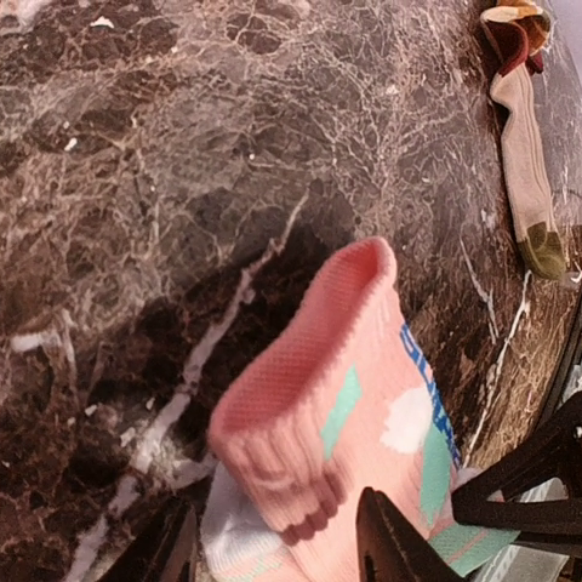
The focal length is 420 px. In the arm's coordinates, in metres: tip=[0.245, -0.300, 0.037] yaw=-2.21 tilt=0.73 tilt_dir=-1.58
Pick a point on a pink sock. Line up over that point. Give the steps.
Pink sock: pixel (324, 418)
Spot straight below the gripper: (276, 509)
Error right in the image ≈ 0.006 m
Error up in the image ≈ 0.026 m
Image right, in the arm's axes = (cos(yaw), sin(yaw)) = (cos(-2.21), sin(-2.21)) = (-0.597, -0.803)
Image up, in the arm's axes = (-sin(yaw), cos(yaw)) = (0.803, -0.597)
Move = error right * image right + error up * image up = 0.006 * (-0.597, -0.803) + 0.026 * (0.803, -0.597) = (0.017, -0.020) m
Target = tip + move = (0.245, -0.300) + (0.017, -0.020) = (0.262, -0.320) m
Length of the move = sqrt(0.017^2 + (-0.020)^2) = 0.026 m
Lined up before the move (within 0.02 m)? 0.026 >= 0.02, so no
